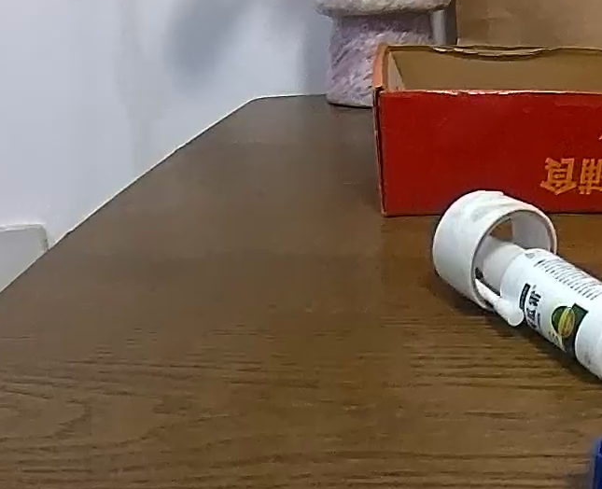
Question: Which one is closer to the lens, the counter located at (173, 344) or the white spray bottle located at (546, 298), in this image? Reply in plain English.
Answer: That's the white spray bottle.

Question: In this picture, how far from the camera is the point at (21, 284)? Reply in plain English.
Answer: It's 359mm away.

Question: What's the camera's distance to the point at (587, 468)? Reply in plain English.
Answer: Maybe 181mm.

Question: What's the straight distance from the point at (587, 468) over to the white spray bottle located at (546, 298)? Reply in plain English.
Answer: 70mm or so.

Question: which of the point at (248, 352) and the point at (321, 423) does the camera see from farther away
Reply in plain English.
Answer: The point at (248, 352), I'd say.

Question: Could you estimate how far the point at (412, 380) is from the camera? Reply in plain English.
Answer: Depth: 235mm.

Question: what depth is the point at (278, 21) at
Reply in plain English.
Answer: Depth: 771mm.

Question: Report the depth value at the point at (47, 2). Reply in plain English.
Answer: 829mm from the camera.

